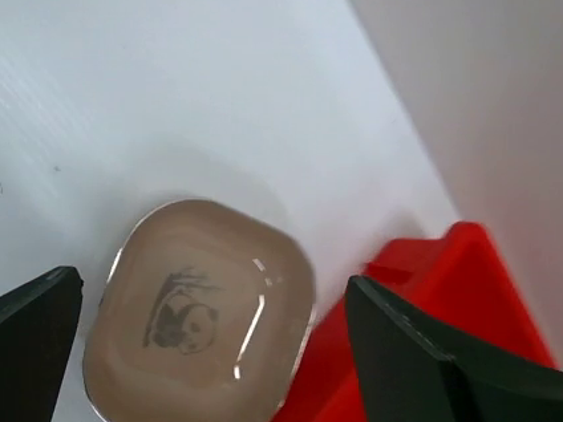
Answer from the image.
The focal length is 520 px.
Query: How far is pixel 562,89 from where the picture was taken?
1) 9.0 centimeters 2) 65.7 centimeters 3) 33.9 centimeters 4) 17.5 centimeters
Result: 3
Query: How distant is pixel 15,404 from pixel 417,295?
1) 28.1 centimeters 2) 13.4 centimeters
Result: 1
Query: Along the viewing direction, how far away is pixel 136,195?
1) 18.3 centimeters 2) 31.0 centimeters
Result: 2
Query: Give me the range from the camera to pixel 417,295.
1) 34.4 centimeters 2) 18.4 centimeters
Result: 1
